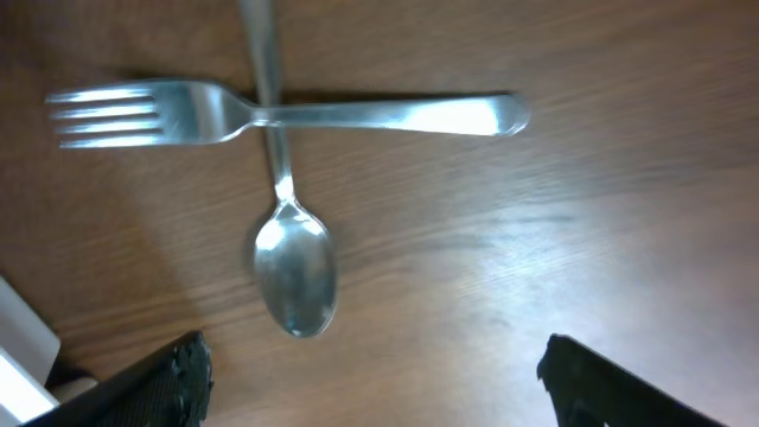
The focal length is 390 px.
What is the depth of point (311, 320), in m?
0.203
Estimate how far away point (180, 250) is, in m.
0.189
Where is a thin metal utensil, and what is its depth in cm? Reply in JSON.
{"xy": [164, 112], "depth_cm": 15.8}
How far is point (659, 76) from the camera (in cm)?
18.2
